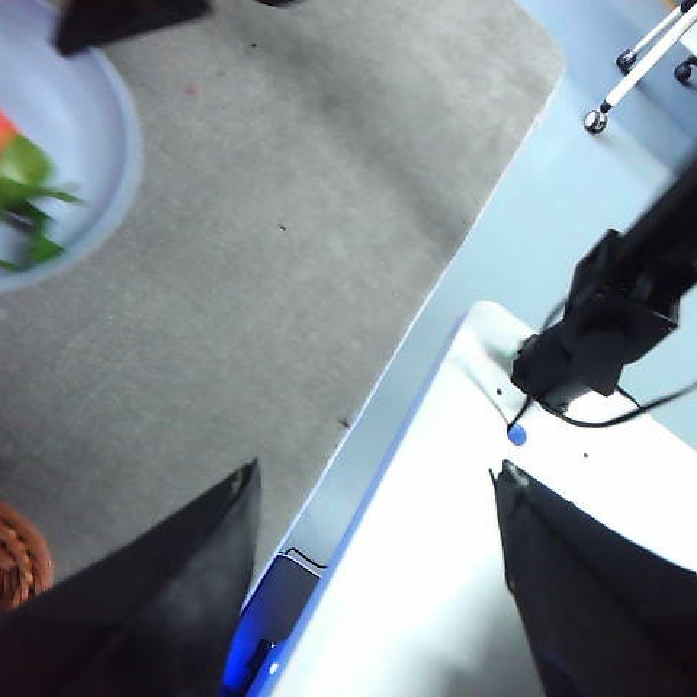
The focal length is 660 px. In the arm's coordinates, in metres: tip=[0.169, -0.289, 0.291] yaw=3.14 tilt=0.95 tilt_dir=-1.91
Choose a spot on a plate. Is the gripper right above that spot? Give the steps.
Plate: pixel (70, 105)
Where the gripper would land: (163, 638)
Error right in the image: about -0.115 m
Error up in the image: about 0.326 m
Image right, in the arm's axes = (cos(yaw), sin(yaw)) = (cos(3.14), sin(3.14)) = (-1.000, 0.002)
Image up, in the arm's axes = (-sin(yaw), cos(yaw)) = (-0.002, -1.000)
Move = error right * image right + error up * image up = -0.115 * (-1.000, 0.002) + 0.326 * (-0.002, -1.000) = (0.114, -0.326) m
Goal = tip + move = (0.169, -0.289) + (0.114, -0.326) = (0.283, -0.615) m
Distance to move = sqrt(0.114^2 + (-0.326)^2) = 0.345 m
Lined up (within 0.02 m)? 0.345 >= 0.02, so no
